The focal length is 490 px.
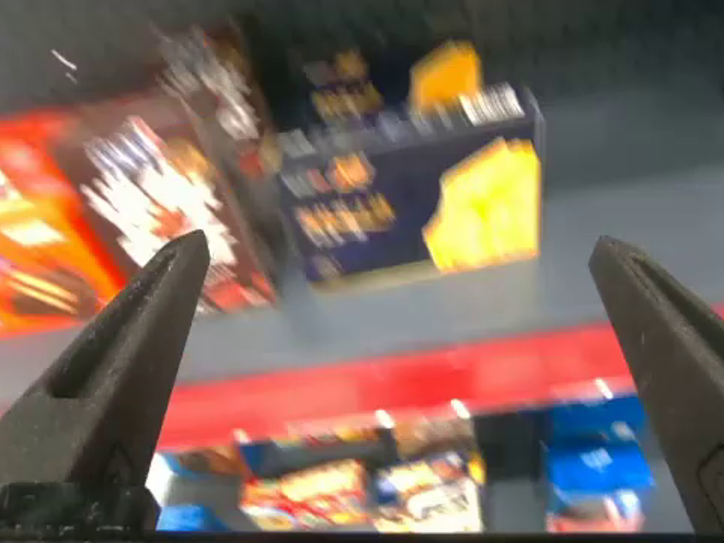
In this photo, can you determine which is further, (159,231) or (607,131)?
(607,131)

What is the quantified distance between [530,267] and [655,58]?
1.029 ft

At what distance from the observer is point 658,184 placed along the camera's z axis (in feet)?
1.178

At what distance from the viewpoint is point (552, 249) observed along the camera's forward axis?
1.073 ft

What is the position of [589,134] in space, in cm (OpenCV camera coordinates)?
(19.5, -11.7, 42.1)

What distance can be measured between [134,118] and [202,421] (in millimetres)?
181

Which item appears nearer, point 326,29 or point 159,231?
point 159,231

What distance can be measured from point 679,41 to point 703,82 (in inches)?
1.94

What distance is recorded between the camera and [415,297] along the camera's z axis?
1.040 ft

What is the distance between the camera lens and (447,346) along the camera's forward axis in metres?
0.289

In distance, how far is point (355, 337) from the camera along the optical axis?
30.1 cm

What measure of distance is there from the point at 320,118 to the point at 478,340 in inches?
10.61

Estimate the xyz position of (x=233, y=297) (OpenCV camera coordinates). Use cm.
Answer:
(-8.4, 1.7, 32.1)

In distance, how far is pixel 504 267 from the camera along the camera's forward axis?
1.056ft

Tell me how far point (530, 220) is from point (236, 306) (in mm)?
198

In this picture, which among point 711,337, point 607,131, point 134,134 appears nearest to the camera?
point 711,337

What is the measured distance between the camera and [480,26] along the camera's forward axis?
0.456 m

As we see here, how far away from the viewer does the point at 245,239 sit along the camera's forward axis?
294 millimetres

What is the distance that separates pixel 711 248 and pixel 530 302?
0.398 feet

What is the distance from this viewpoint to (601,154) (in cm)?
39.9

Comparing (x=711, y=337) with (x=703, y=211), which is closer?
(x=711, y=337)

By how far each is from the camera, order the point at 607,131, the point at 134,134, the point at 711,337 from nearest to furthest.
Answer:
the point at 711,337, the point at 134,134, the point at 607,131

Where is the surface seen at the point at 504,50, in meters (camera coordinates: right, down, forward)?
(0.136, -0.210, 0.469)
